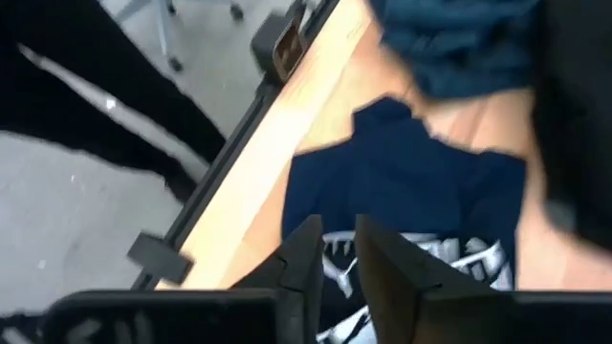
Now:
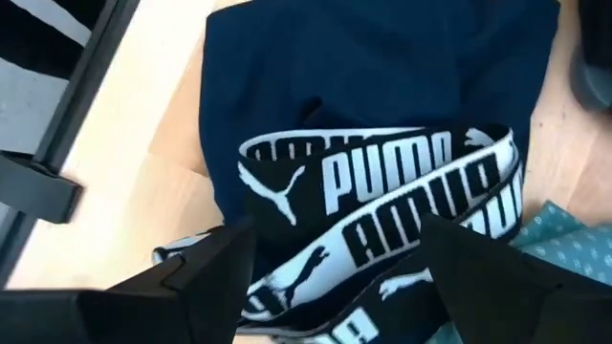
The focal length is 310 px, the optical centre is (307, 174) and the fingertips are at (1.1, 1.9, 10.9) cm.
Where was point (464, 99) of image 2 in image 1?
[464, 218]
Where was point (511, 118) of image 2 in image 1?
[498, 231]
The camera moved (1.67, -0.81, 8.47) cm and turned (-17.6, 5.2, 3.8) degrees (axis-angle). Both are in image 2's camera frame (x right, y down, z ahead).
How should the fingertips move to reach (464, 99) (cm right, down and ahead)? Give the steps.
Match in image 1: (464, 218)
Lens distortion: small
Corrected for the turn = (464, 218) rotated by (17.6, -5.2, -3.8) degrees = (431, 113)
Shift in x = 431 - 464 = -33 px
Pixels from centre = 431 - 307 = 124 px
Depth = (focal length * move right - pixels from centre * move ahead) / shift = (310 * 1.67 - 124 * 8.47) / (-33) = (517.7 - 1050.28) / (-33) = -532.58 / (-33) = 16.1 cm
Right of the camera = (x - centre x) * depth / focal length = (464 - 307) * 16.1 / 310 = 8.2 cm
Down from the camera = (y - centre y) * depth / focal length = (99 - 174) * 16.1 / 310 = -3.9 cm
Offset = (right, down, depth) - fingertips = (8.2, -3.9, 16.1) - (1.1, 1.9, 10.9) = (7.1, -5.8, 5.2) cm
Between the fingers? no
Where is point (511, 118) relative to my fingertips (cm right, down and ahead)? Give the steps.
Match in image 1: (498, 231)
Lens distortion: small
Corrected for the turn = (498, 231) rotated by (17.6, -5.2, -3.8) degrees = (461, 123)
Shift in x = 461 - 511 = -50 px
Pixels from centre = 461 - 307 = 154 px
Depth = (focal length * move right - pixels from centre * move ahead) / shift = (310 * 1.67 - 154 * 8.47) / (-50) = (517.7 - 1304.38) / (-50) = -786.68 / (-50) = 15.7 cm
Right of the camera ~ 10.5 cm
Down from the camera ~ -2.9 cm
Offset = (right, down, depth) - fingertips = (10.5, -2.9, 15.7) - (1.1, 1.9, 10.9) = (9.4, -4.8, 4.8) cm
Between the fingers? no
